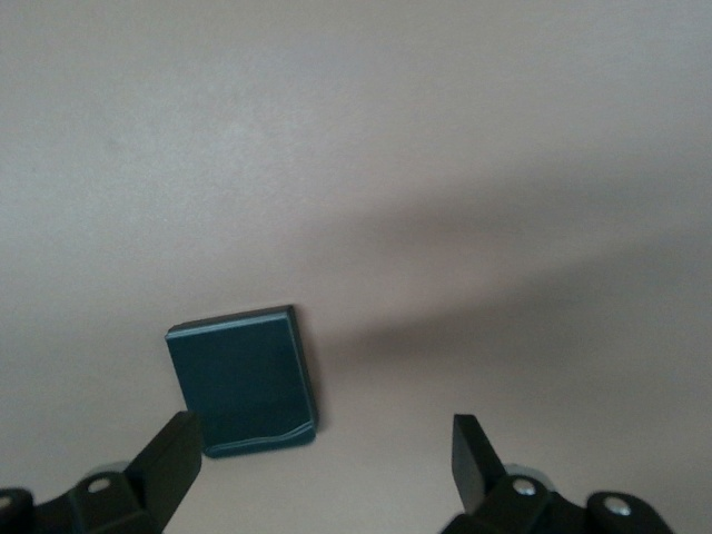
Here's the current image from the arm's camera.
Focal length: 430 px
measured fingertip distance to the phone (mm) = 98
